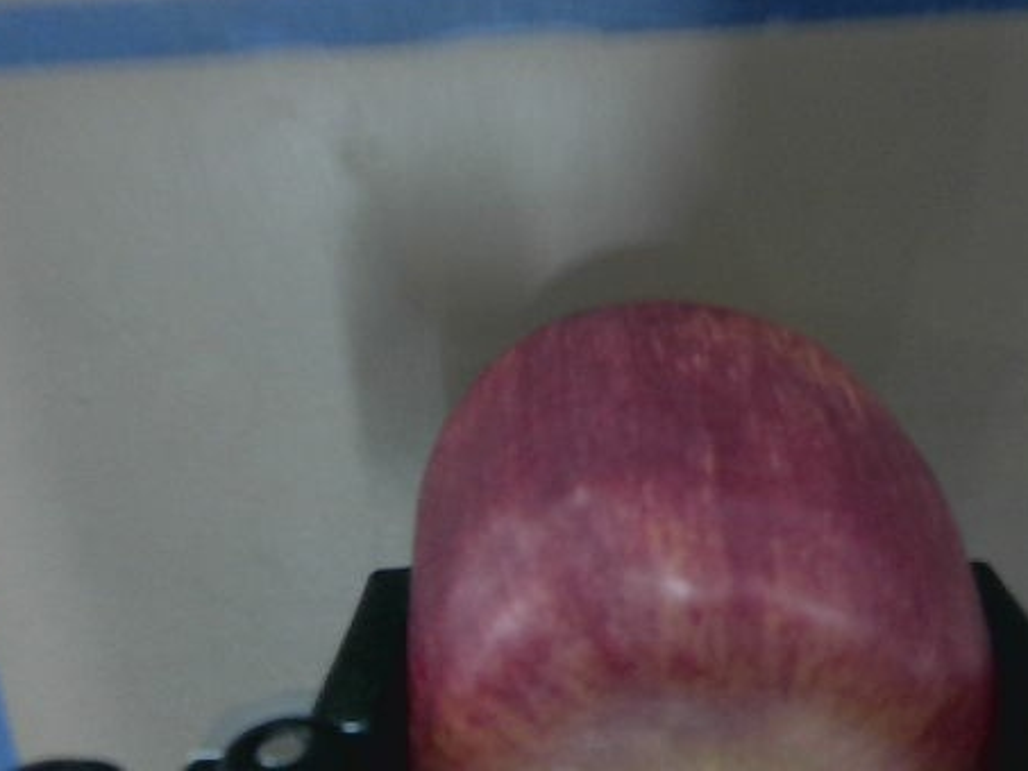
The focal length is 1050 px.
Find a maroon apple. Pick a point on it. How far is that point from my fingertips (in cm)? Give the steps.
Where the fingertips would meet: pixel (675, 608), depth: about 16.0 cm
Maroon apple: pixel (691, 561), depth: about 11.5 cm
Ahead = object depth - fingertip depth = 11.5 - 16.0 = -4.5 cm
Right of the fingertips: about -0.2 cm
Down from the fingertips: about -2.1 cm
Distance = sqrt(ahead^2 + right^2 + down^2) = sqrt((-4.5)^2 + (-0.2)^2 + (-2.1)^2) = 5.0 cm
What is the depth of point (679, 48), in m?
0.148
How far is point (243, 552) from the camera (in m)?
0.173
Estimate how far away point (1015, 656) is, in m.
0.123
